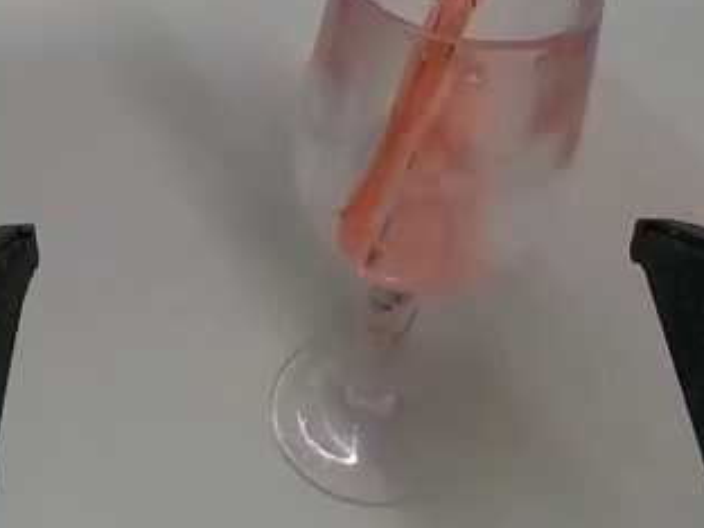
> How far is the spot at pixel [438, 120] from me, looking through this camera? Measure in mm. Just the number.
187
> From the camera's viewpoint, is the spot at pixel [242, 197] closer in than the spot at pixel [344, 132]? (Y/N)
N
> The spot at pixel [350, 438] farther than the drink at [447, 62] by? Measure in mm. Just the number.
127
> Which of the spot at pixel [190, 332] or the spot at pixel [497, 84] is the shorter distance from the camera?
spot at pixel [497, 84]
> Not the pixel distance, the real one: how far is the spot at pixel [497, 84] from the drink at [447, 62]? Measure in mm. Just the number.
11
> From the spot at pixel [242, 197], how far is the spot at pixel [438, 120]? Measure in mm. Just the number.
195
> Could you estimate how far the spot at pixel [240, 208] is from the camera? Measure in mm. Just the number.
368
